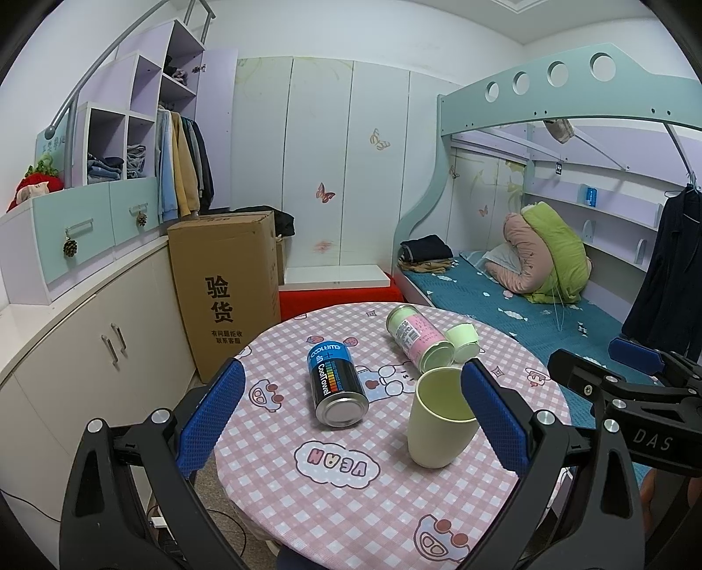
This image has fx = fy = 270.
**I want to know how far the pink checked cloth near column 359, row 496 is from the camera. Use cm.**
About 22.1 cm from the camera.

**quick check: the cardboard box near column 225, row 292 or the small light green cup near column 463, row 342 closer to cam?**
Closer: the small light green cup

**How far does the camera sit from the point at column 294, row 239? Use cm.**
The depth is 177.8 cm.

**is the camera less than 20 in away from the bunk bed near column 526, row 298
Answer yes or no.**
No.

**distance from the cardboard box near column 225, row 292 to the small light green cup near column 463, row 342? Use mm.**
That's roughly 987 mm.

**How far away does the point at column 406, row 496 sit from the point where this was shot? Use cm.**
Approximately 21.9 cm.

